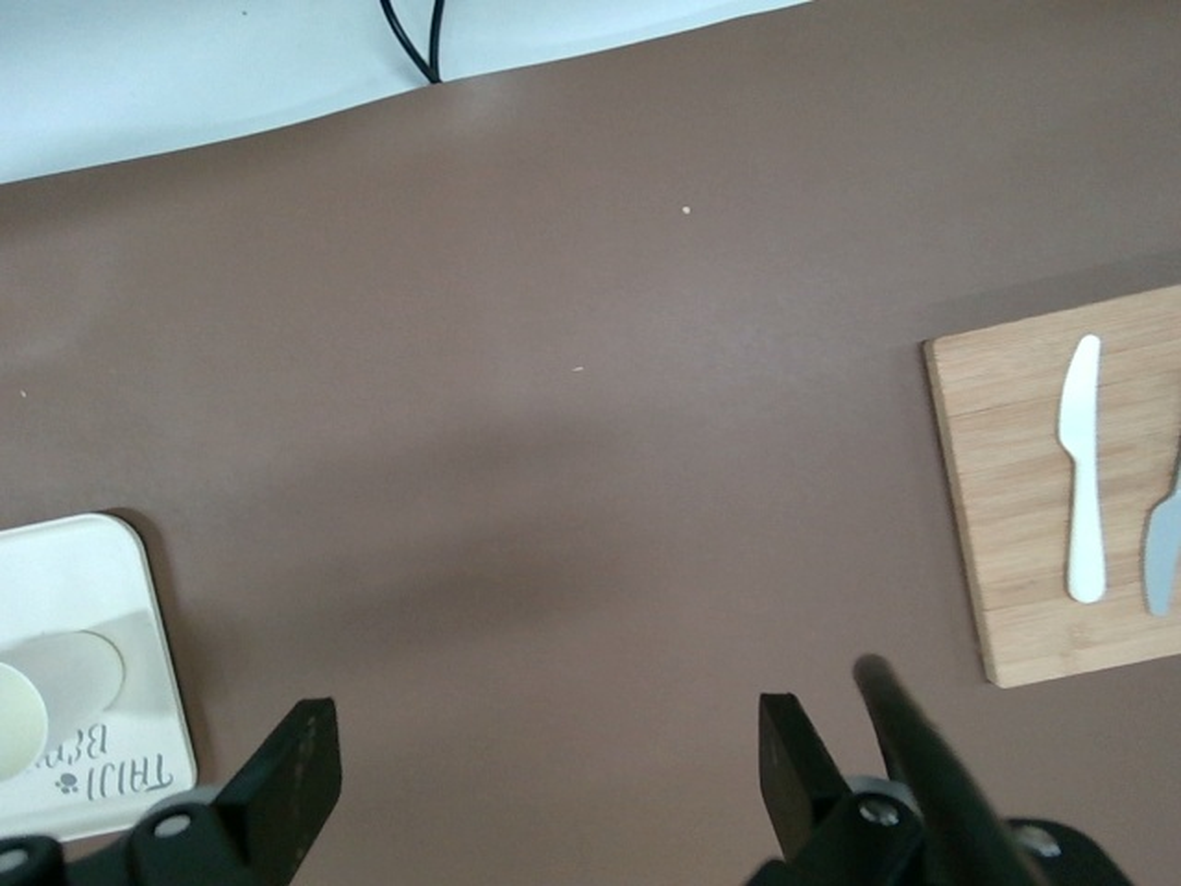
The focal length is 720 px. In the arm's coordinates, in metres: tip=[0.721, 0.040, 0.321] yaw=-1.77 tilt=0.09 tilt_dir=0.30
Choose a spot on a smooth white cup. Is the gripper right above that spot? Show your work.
Smooth white cup: pixel (59, 678)
Where the gripper would land: (594, 514)
Gap right in the image ≈ -0.336 m
Gap up in the image ≈ -0.092 m
Image right, in the arm's axes = (cos(yaw), sin(yaw)) = (cos(-1.77), sin(-1.77)) = (-0.198, -0.980)
Image up, in the arm's axes = (-sin(yaw), cos(yaw)) = (0.980, -0.198)
Move = gap right × image right + gap up × image up = -0.336 × (-0.198, -0.980) + (-0.092) × (0.980, -0.198) = (-0.024, 0.347) m
Goal = tip + move = (0.721, 0.040) + (-0.024, 0.347) = (0.697, 0.387) m
Distance to move = √((-0.024)² + 0.347²) = 0.348 m
Lined up (within 0.02 m)? 0.348 ≥ 0.02, so no
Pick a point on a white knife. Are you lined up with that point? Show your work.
White knife: pixel (1080, 392)
Where the gripper would land: (594, 514)
Gap right in the image ≈ 0.315 m
Gap up in the image ≈ 0.078 m
Image right, in the arm's axes = (cos(yaw), sin(yaw)) = (cos(-1.77), sin(-1.77)) = (-0.198, -0.980)
Image up, in the arm's axes = (-sin(yaw), cos(yaw)) = (0.980, -0.198)
Move = gap right × image right + gap up × image up = 0.315 × (-0.198, -0.980) + 0.078 × (0.980, -0.198) = (0.014, -0.324) m
Goal = tip + move = (0.721, 0.040) + (0.014, -0.324) = (0.735, -0.284) m
Distance to move = √(0.014² + (-0.324)²) = 0.324 m
Lined up (within 0.02 m)? 0.324 ≥ 0.02, so no
